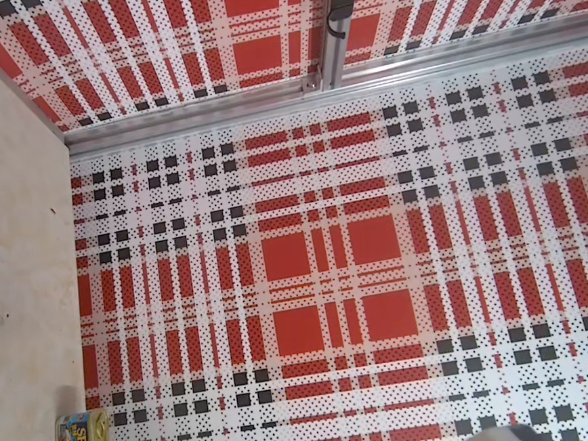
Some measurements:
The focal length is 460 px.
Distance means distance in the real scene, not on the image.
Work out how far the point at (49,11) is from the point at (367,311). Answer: 58.9 cm.
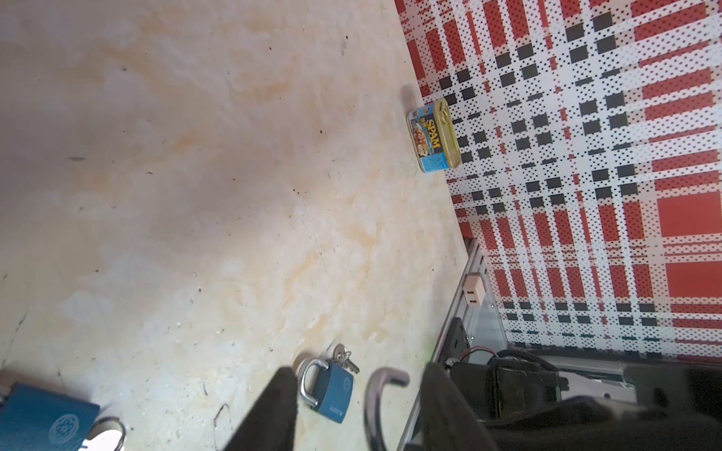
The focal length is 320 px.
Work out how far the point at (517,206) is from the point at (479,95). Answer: 21.4 cm.
